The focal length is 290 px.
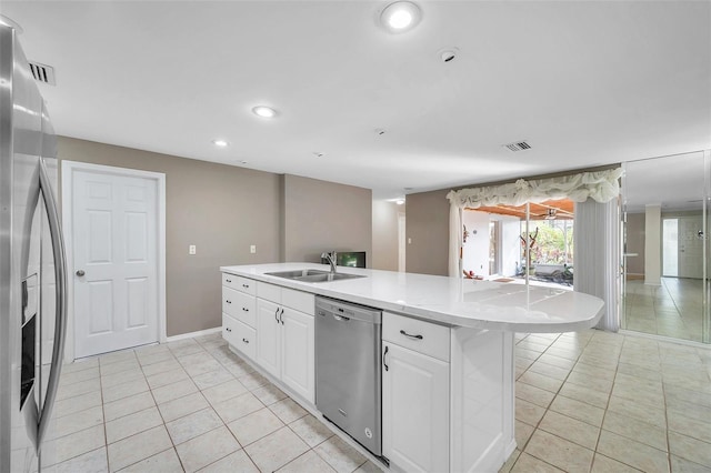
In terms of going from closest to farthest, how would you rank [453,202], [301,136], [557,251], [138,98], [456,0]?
1. [456,0]
2. [138,98]
3. [301,136]
4. [453,202]
5. [557,251]

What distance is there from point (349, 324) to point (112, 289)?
10.2 ft

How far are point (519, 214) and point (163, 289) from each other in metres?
9.67

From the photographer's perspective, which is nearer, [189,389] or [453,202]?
[189,389]

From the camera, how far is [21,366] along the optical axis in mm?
707

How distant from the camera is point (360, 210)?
6.04 metres

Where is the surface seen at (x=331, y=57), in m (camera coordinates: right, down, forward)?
(-0.14, -1.05, 1.71)

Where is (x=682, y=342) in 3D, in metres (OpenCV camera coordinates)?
(4.06, 1.32, 3.64)

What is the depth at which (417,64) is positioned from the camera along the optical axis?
1.79 meters

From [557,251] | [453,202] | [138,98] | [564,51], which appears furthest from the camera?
[557,251]

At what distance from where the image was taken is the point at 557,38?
5.07ft

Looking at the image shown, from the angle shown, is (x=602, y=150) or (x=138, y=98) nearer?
(x=138, y=98)

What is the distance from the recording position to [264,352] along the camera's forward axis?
100 inches

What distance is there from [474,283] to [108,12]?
2.60m

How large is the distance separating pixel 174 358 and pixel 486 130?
3958 millimetres

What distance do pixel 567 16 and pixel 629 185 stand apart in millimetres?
3862

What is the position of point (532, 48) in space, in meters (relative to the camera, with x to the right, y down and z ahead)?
(0.98, -1.04, 1.63)

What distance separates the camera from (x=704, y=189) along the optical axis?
3.78 meters

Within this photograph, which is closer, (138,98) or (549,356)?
(138,98)

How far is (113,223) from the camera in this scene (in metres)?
3.31

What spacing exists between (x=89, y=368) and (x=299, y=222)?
10.00 feet

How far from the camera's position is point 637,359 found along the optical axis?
314 centimetres

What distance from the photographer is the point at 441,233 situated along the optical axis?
611 centimetres
